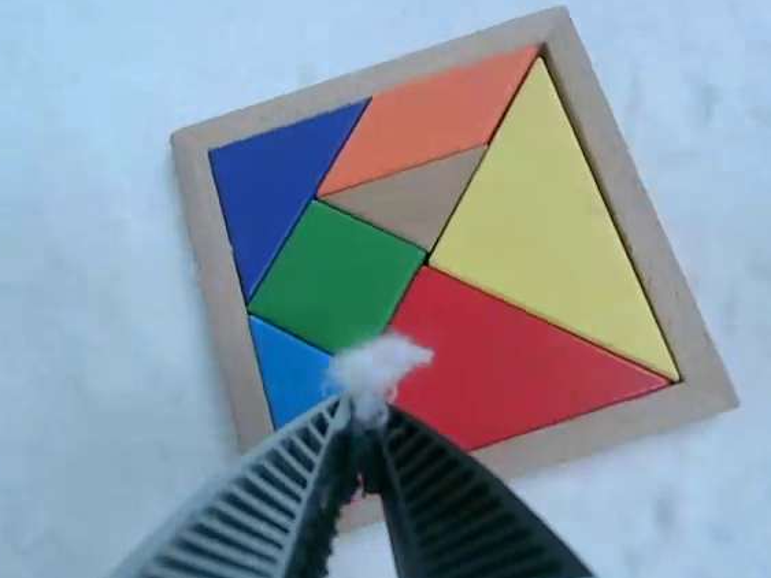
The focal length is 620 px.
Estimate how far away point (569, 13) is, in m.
0.181
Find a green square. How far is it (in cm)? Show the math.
Pixel: (336, 274)
Endpoints: (303, 338), (370, 225)
Apparent size = sqrt((370 - 303)^2 + (338 - 225)^2) = 131 px
Actual size: about 3.5 cm
Distance = focal length * actual size / apparent size = 620 * 3.5 / 131 = 16.6 cm
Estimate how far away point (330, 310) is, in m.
0.163
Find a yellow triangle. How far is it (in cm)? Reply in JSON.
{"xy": [545, 233], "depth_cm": 16.4}
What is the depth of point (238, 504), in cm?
9.5
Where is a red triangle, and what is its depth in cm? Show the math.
Pixel: (512, 366)
Endpoints: (486, 445), (544, 322)
Apparent size = sqrt((544 - 486)^2 + (445 - 322)^2) = 136 px
Actual size: about 3.5 cm
Distance = focal length * actual size / apparent size = 620 * 3.5 / 136 = 16.0 cm
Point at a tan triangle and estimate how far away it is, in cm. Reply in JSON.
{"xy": [408, 200], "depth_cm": 16.9}
